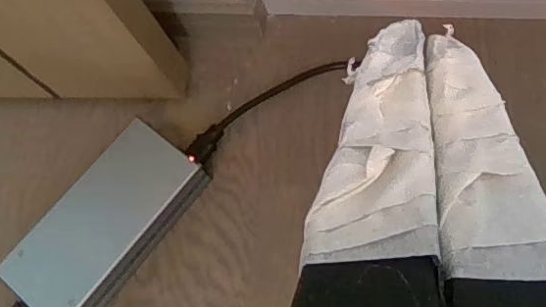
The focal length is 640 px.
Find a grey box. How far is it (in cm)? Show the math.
Location: (67, 267)
Opposite edges: (65, 195), (140, 261)
Apparent size = sqrt((140 - 65)^2 + (261 - 195)^2) = 100 px
Actual size ≈ 10.9 cm
Distance from the camera = focal length * actual size / apparent size = 640 * 10.9 / 100 = 69.8 cm
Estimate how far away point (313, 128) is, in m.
0.76
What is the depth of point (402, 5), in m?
0.80
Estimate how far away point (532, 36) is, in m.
0.80
